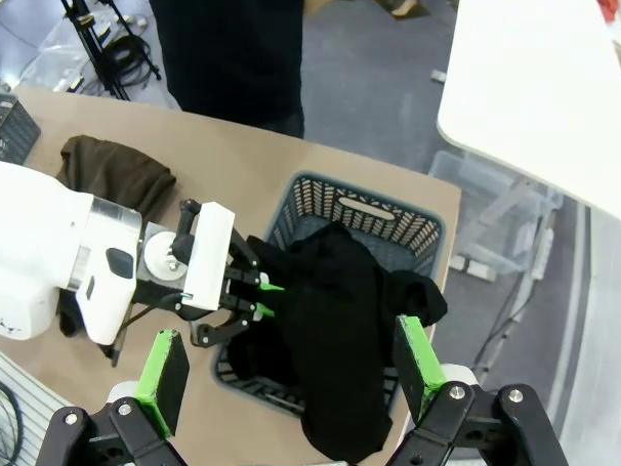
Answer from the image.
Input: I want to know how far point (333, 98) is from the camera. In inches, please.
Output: 71.4
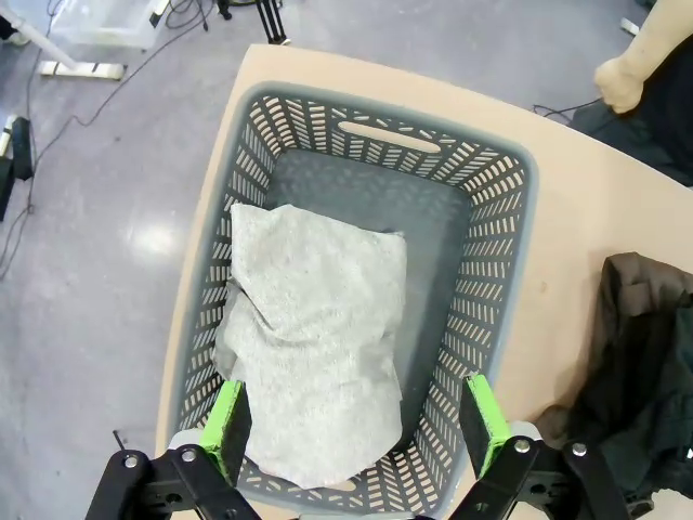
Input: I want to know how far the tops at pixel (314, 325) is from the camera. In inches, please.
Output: 10.1
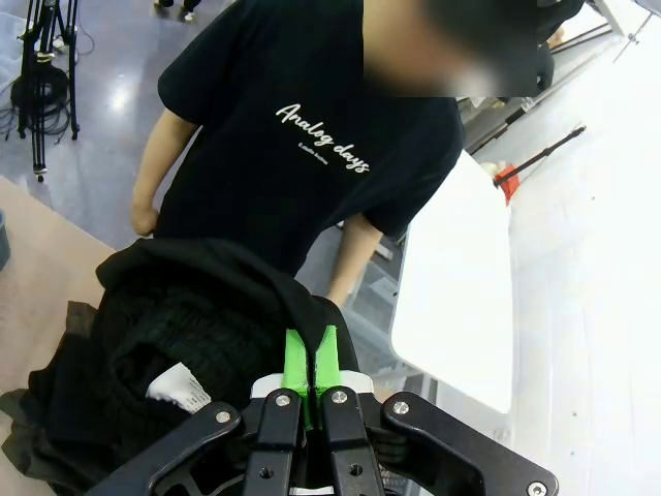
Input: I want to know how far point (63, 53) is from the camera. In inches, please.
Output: 62.5
